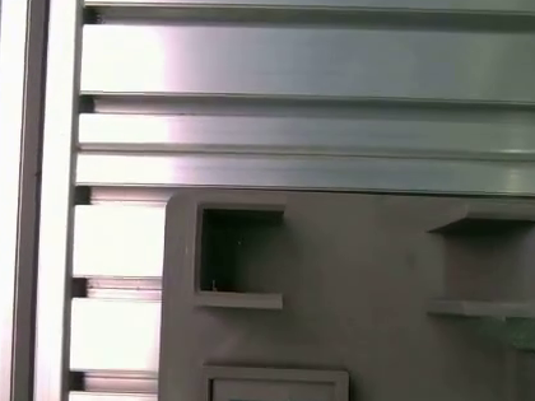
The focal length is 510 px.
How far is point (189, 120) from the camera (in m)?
0.219
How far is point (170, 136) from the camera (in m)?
0.219
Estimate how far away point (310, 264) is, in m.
0.208
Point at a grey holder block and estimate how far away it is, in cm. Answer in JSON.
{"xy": [229, 383], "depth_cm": 19.8}
